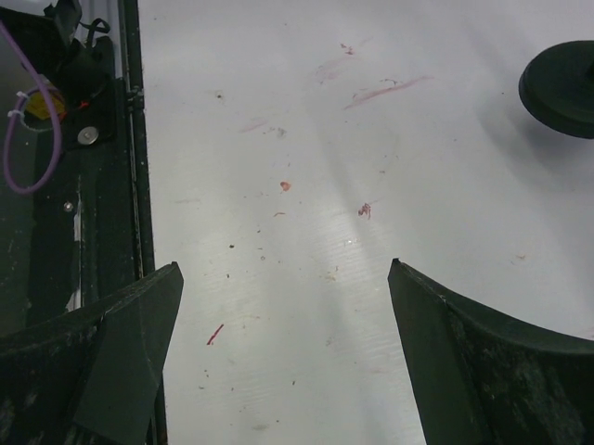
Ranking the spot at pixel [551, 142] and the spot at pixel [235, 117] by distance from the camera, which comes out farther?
the spot at pixel [235, 117]

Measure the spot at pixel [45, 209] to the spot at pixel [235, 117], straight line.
25.8 cm

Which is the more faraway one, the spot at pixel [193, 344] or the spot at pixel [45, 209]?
the spot at pixel [45, 209]

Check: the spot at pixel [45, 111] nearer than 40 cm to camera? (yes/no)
no

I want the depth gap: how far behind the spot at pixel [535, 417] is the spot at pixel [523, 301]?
26.4 cm

